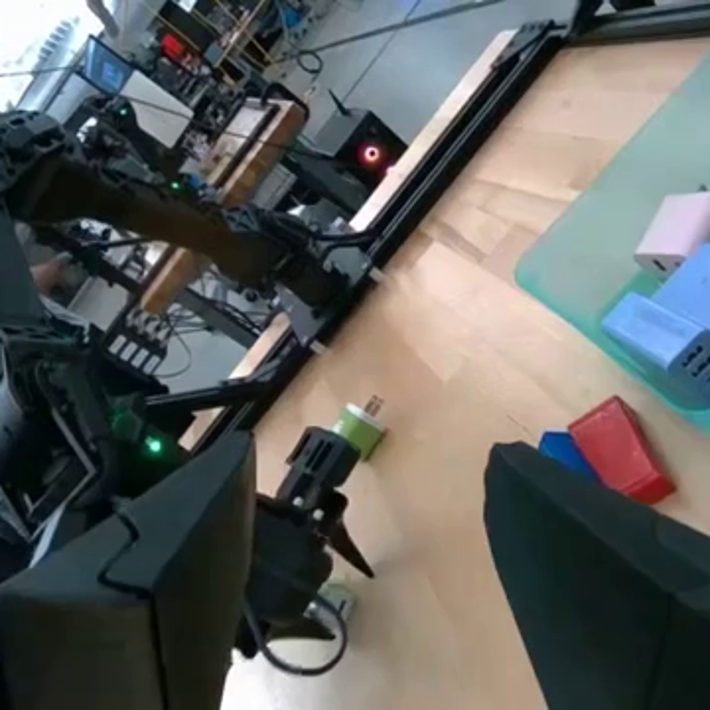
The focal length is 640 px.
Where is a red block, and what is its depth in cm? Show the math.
Position in the image: (608, 434)
Opposite edges: (593, 411), (653, 501)
Apparent size = sqrt((653 - 593)**2 + (501 - 411)**2) = 108 px
Real size ~ 6.0 cm
Distance = focal length * real size / apparent size = 640 * 6.0 / 108 = 35.6 cm
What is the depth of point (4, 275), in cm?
38.1
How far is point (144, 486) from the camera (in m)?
0.331
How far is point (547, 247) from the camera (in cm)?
40.3
